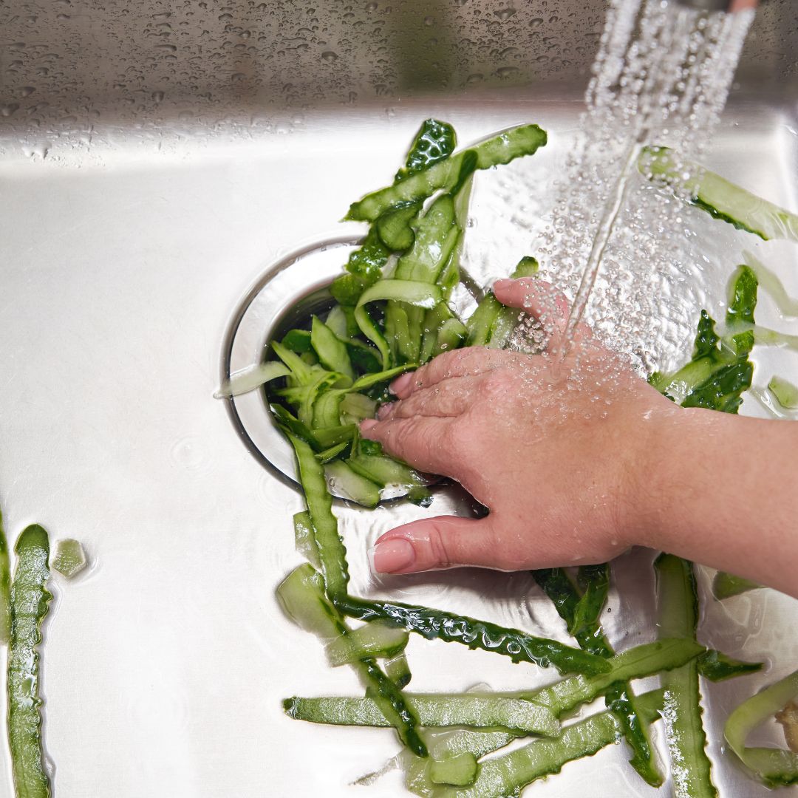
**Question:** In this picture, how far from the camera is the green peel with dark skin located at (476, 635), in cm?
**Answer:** 48.0 centimeters

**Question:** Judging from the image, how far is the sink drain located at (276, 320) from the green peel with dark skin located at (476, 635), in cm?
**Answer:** 16.0 centimeters

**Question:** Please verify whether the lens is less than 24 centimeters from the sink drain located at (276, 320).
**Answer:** No

